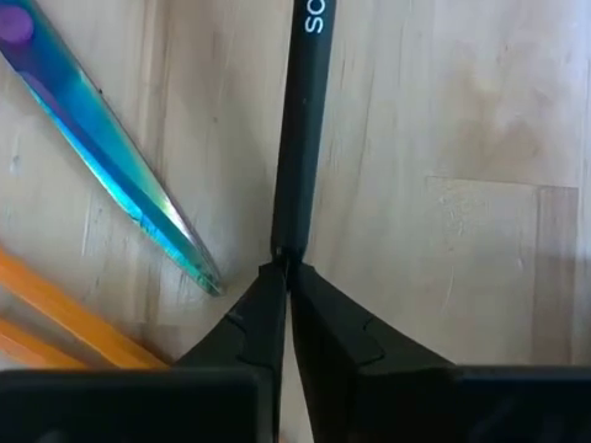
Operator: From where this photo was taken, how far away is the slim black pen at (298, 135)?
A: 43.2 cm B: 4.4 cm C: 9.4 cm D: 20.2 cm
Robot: C
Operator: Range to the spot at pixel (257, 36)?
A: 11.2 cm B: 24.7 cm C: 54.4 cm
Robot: A
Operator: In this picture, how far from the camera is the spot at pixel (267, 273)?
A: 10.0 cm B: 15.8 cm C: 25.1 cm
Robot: A
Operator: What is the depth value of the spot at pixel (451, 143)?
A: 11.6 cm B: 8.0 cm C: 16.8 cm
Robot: A
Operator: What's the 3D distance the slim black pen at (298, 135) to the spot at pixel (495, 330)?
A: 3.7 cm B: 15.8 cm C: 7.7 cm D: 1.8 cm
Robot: C
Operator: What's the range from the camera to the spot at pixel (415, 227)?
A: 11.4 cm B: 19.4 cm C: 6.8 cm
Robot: A
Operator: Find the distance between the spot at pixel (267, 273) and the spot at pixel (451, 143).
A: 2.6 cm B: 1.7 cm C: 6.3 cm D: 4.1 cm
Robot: C
